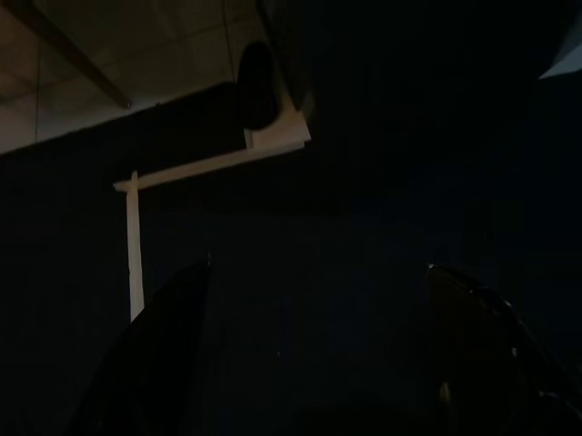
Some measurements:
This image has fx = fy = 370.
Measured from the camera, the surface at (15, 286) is 33.6 in away.
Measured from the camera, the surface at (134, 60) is 37.8 in away.
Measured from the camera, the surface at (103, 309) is 31.5 in away.
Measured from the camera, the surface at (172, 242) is 31.4 in away.
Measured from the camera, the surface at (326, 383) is 25.7 in away.
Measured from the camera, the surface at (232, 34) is 36.2 in away.
